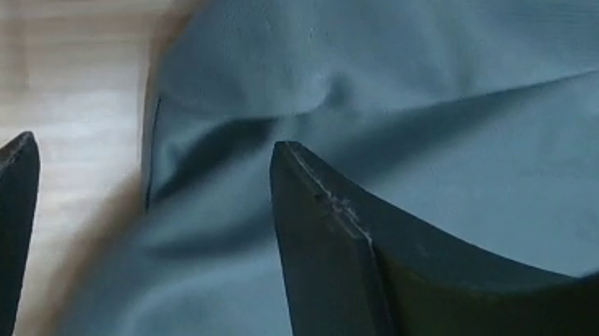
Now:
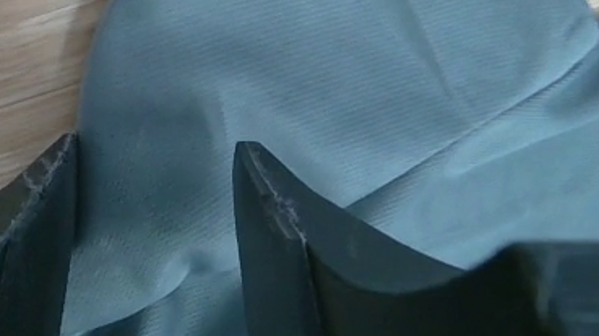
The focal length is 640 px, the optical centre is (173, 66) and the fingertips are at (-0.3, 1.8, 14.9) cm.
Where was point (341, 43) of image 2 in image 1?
out of view
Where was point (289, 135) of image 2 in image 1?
[460, 2]
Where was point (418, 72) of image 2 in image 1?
out of view
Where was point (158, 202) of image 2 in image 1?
[325, 15]
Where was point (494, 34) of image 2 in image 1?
out of view
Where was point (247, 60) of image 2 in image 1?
out of view
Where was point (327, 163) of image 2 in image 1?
[485, 43]
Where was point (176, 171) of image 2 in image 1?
out of view
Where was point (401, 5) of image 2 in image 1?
out of view
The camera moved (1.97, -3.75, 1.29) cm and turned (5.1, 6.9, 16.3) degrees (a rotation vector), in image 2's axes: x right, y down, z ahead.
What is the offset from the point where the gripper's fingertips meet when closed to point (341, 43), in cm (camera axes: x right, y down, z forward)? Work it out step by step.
Match in image 1: out of view, so can't triangulate
Depth ≈ 16.9 cm
Right of the camera = (x − centre x) × depth ÷ focal length = (341 − 173) × 16.9 ÷ 640 = 4.4 cm
Down from the camera = (y − centre y) × depth ÷ focal length = (43 − 66) × 16.9 ÷ 640 = -0.6 cm
Offset = (right, down, depth) − fingertips = (4.4, -0.6, 16.9) − (-0.3, 1.8, 14.9) = (4.7, -2.4, 2.0) cm
Would closing now pinch that exact spot? no
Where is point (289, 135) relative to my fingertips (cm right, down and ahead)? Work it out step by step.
Match in image 1: (460, 2)
Lens distortion: small
Corrected for the turn = (460, 2) rotated by (-5.1, -6.9, -16.3) degrees = (351, -3)
Parallax in y = -3 − 135 = -138 px
Pixels from centre = -3 − 66 = -69 px
Depth = (focal length × move down − pixels from centre × move ahead) ÷ parallax = (640 × (-3.75) − (-69) × 1.29) ÷ (-138) = (-2400 − (-89.01)) ÷ (-138) = -2310.99 ÷ (-138) = 16.7 cm
Right of the camera = (x − centre x) × depth ÷ focal length = (289 − 173) × 16.7 ÷ 640 = 3.0 cm
Down from the camera = (y − centre y) × depth ÷ focal length = (135 − 66) × 16.7 ÷ 640 = 1.8 cm
Offset = (right, down, depth) − fingertips = (3.0, 1.8, 16.7) − (-0.3, 1.8, 14.9) = (3.3, 0.0, 1.8) cm
Would closing now pinch that exact spot? maybe
